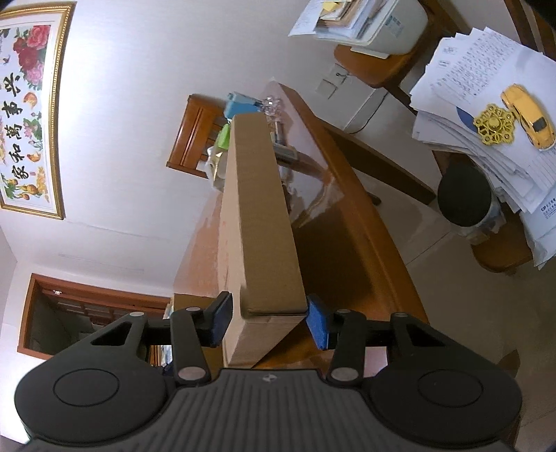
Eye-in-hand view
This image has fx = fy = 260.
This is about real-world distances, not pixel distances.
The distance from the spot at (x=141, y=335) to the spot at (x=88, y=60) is 1305 millimeters.
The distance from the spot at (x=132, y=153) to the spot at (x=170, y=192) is 349 millimeters.
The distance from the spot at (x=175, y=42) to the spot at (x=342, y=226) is 1080 millimeters.
